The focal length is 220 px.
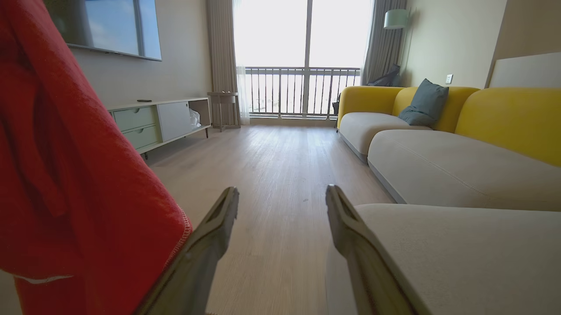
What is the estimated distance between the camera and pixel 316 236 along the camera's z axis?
953 millimetres

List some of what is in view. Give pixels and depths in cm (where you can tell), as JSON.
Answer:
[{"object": "clothing", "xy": [65, 175]}, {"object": "balcony window", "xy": [302, 56]}, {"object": "grey-blue cushion", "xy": [423, 102], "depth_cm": 170.1}, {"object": "low TV cabinet", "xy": [158, 120], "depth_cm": 174.6}]

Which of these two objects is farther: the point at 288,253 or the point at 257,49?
the point at 257,49

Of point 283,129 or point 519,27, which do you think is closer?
point 519,27

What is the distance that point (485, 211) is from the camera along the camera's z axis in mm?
483

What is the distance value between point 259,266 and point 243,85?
3212mm

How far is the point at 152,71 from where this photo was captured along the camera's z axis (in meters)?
2.146

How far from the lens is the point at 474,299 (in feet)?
0.880

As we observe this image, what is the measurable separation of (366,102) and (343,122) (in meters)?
0.390

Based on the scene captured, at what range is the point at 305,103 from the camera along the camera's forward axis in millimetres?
3772

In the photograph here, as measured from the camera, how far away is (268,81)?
147.01 inches

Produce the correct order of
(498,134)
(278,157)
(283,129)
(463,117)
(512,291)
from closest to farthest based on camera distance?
(512,291)
(498,134)
(463,117)
(278,157)
(283,129)

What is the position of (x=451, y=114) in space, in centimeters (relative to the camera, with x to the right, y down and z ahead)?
(120.2, -29.9, 149.7)

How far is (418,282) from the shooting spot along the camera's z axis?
12.10 inches

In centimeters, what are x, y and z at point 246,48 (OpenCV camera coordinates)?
(-55.6, -179.0, 357.0)

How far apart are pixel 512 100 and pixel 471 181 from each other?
0.809m

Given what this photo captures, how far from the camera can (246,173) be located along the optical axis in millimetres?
1638

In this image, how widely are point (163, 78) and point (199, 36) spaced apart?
1148mm
